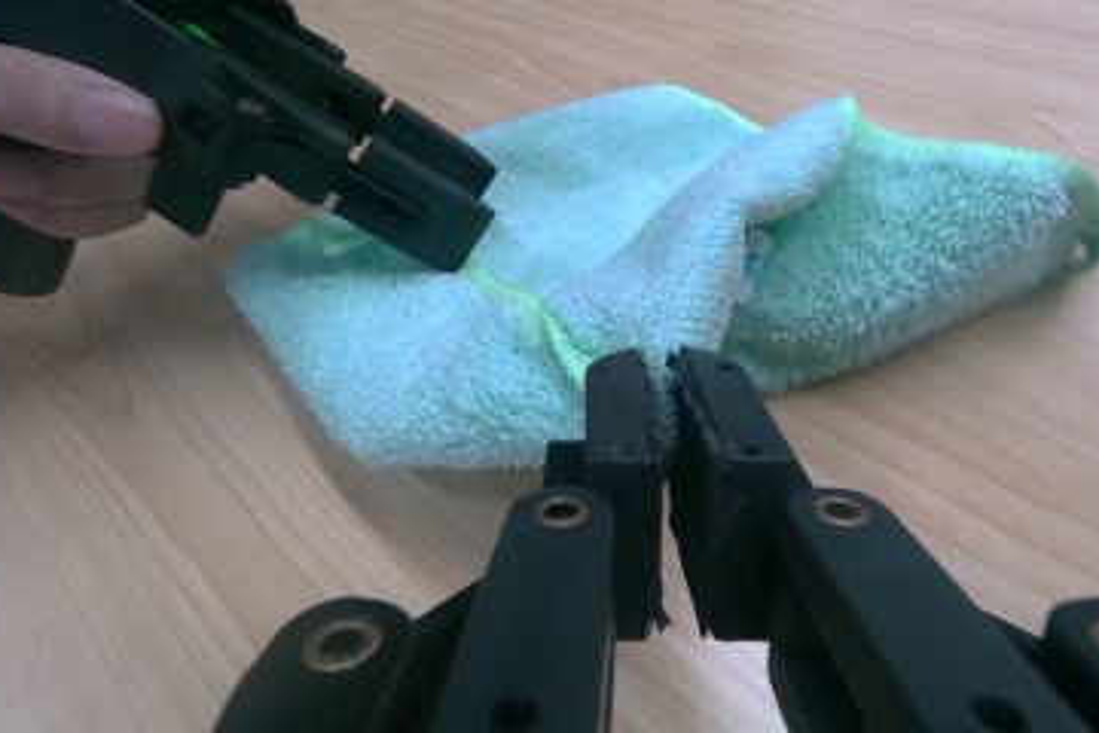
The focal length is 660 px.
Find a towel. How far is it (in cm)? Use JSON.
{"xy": [792, 245], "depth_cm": 17.9}
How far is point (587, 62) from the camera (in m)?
0.32
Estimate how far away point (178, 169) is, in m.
0.17
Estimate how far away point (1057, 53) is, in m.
0.28
